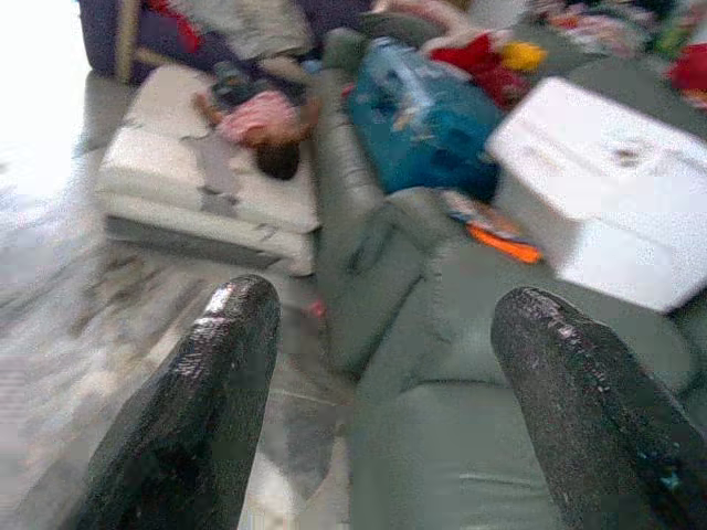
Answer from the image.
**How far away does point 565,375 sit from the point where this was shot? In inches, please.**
Approx. 3 inches.

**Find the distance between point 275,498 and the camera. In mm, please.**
Approx. 861 millimetres.

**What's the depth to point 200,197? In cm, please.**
Approx. 114 centimetres.

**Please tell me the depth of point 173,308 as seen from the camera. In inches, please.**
Approx. 42 inches.

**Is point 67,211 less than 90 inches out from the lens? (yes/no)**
Yes.

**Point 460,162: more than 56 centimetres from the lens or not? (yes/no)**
Yes.

